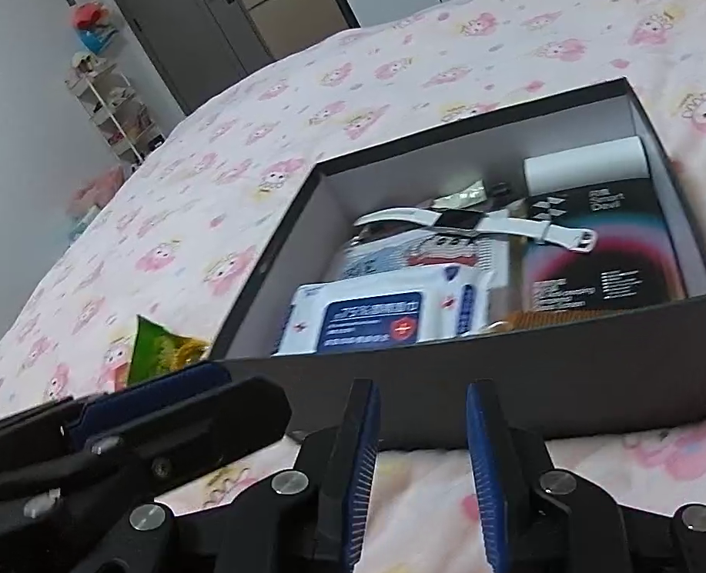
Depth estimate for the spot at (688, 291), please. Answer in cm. approx. 22.7 cm
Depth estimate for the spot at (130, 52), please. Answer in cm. approx. 266.6 cm
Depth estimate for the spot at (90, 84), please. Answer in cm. approx. 231.1 cm
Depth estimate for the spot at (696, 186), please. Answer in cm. approx. 30.1 cm
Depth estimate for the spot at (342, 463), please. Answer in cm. approx. 8.9 cm
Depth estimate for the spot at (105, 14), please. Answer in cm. approx. 240.6 cm
